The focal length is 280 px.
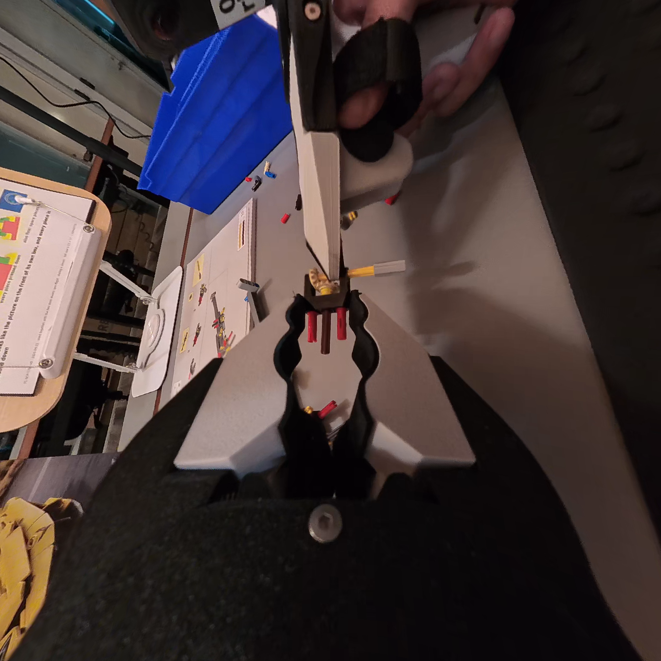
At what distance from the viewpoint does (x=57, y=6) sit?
3517 mm

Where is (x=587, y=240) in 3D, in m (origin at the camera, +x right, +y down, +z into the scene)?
(0.102, -0.036, 0.110)

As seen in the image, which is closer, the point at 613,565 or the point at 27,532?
the point at 613,565

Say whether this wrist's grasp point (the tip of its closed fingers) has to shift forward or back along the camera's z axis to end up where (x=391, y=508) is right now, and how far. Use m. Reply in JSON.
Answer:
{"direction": "back", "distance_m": 0.101}

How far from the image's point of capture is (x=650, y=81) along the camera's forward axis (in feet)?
0.344

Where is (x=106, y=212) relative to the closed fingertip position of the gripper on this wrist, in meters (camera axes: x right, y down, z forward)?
(-0.339, -0.165, 0.268)

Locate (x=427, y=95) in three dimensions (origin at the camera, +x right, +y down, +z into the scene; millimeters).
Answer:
(52, -127, 150)

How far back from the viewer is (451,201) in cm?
17.2

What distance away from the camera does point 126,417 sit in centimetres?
52.1

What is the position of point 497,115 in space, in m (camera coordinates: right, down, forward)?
(0.099, -0.128, 0.164)

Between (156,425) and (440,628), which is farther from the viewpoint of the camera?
(156,425)

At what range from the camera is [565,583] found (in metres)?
0.046

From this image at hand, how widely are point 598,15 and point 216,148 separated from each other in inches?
14.28

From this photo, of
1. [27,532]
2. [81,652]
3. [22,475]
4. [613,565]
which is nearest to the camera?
[81,652]

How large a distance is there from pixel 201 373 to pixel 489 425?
8.5 cm

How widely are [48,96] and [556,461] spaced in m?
5.726

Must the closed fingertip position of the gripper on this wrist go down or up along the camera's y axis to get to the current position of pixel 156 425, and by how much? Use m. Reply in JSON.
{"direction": "down", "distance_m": 0.039}

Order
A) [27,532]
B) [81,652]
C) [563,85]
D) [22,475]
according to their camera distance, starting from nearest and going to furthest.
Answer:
[81,652] → [563,85] → [27,532] → [22,475]

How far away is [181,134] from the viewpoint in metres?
0.330

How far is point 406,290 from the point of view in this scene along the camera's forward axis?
179 millimetres

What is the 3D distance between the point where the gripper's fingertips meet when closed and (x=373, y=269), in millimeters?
30

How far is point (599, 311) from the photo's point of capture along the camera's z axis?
0.105 m

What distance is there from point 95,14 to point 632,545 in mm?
6510

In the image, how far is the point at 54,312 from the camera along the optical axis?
1.160 feet

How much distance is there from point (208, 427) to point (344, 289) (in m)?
0.093

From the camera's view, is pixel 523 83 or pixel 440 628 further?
pixel 523 83

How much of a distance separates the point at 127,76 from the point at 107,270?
5.735 meters
